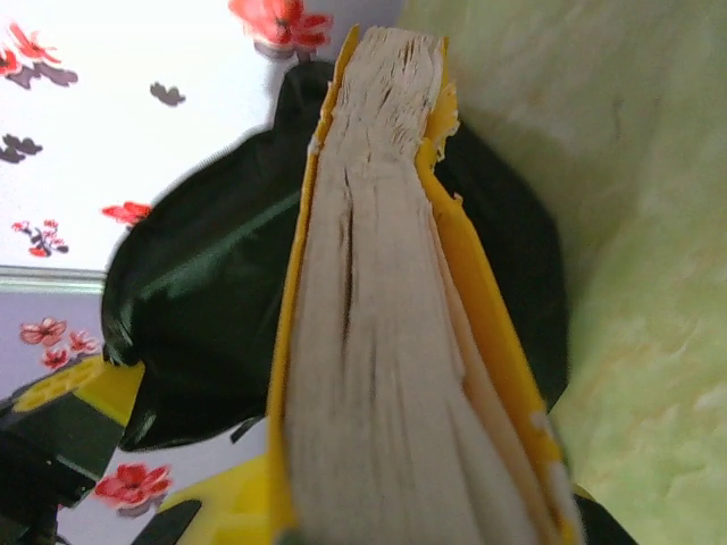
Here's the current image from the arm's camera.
Give me the direct distance from the spot at pixel (627, 94) to the spot at pixel (556, 106). Answer in mm. Return JSON. -> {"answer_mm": 50}
is the camera less than 100 millimetres away from the spot at pixel (645, 371)
Return JSON. -> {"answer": false}
Does the spot at pixel (64, 503) or the spot at pixel (536, 148) sit farther from the camera? Return JSON. -> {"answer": "spot at pixel (536, 148)"}
What depth would a depth sensor at the camera report for the spot at pixel (627, 94)? Answer in mm. Return JSON. -> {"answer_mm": 250}
Report the depth value at the spot at pixel (668, 510). Answer in mm. Return JSON. -> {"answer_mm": 218}
I need to know if the spot at pixel (556, 106) is closer than 120 millimetres to the camera. Return JSON. -> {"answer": false}
